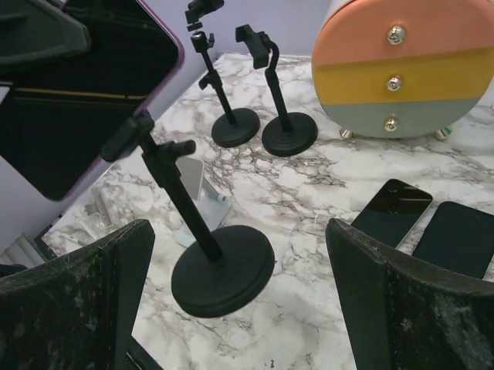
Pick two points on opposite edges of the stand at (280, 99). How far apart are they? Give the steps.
Actual size: about 22.0 cm
Endpoints: (263, 31), (295, 154)
Apparent size = sqrt((295 - 263)^2 + (154 - 31)^2) = 127 px
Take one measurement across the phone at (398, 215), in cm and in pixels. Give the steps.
Actual size: about 7.0 cm
Endpoints: (374, 196), (412, 227)
Apparent size = sqrt((412 - 374)^2 + (227 - 196)^2) = 49 px
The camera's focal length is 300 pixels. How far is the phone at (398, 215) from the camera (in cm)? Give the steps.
Distance from the camera = focal length * actual size / apparent size = 300 * 7.0 / 49 = 42.9 cm
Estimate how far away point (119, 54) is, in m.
0.166
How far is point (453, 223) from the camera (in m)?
0.397
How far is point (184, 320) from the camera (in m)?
0.450
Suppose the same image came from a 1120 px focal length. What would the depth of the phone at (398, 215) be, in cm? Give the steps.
Distance from the camera = focal length * actual size / apparent size = 1120 * 7.0 / 49 = 160.0 cm
